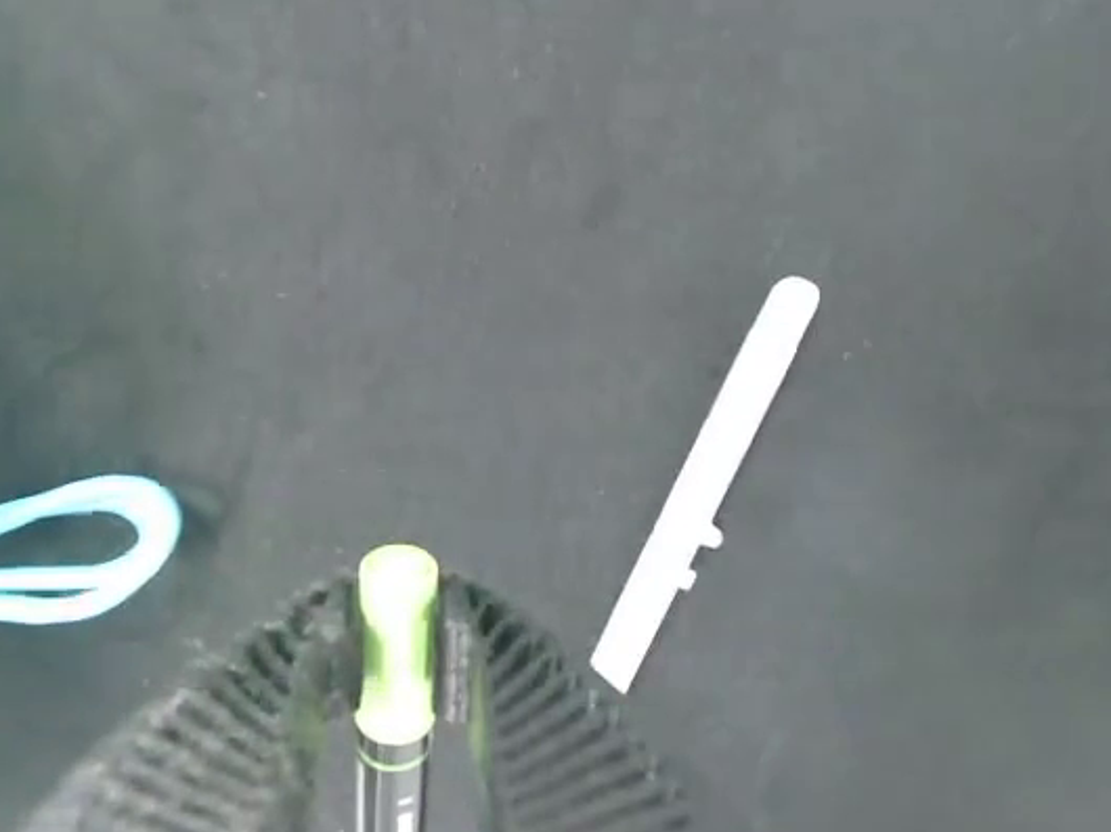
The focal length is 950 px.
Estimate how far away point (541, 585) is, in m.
0.259
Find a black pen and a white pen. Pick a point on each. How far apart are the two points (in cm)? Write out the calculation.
Black pen: at (397, 688), depth ≈ 14.4 cm
White pen: at (709, 480), depth ≈ 25.3 cm
Gap across the image ≈ 8.3 cm
Depth gap = 25.3 - 14.4 = 10.9 cm
Distance = √(gap across the image² + depth gap²) = √(8.3² + 10.9²) = 13.7 cm
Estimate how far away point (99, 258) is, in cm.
24.3
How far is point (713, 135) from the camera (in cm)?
23.8
